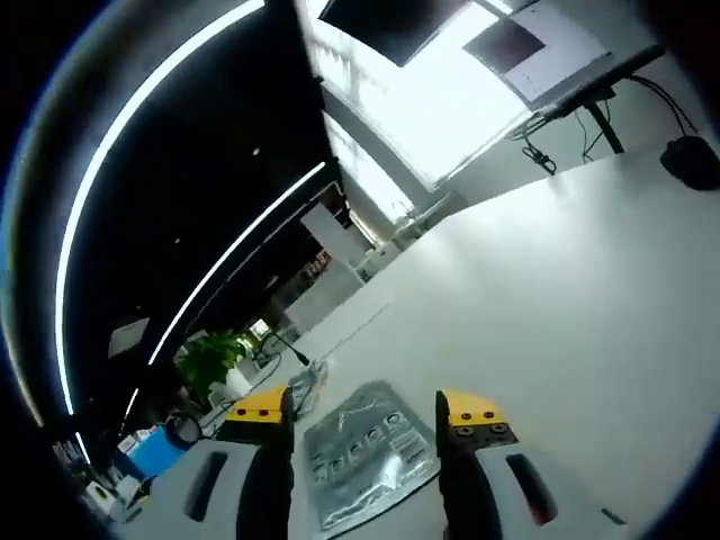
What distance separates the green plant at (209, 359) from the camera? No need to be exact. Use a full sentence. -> The photo places the green plant at (209, 359) at a depth of 71 centimetres.
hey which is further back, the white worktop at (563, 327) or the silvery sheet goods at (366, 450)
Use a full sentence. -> Out of the white worktop at (563, 327) and the silvery sheet goods at (366, 450), the one further from the camera is the silvery sheet goods.
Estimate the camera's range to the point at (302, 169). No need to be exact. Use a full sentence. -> In camera coordinates, the point at (302, 169) has a depth of 348 centimetres.
